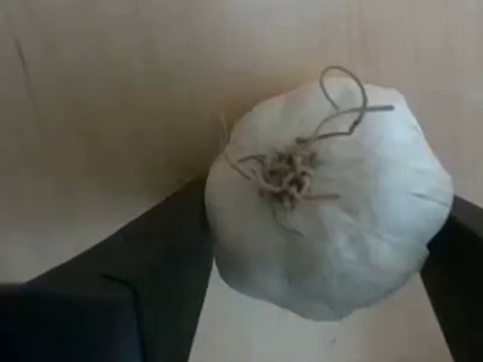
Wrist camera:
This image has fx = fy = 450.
range to the garlic bulb	8.2 centimetres
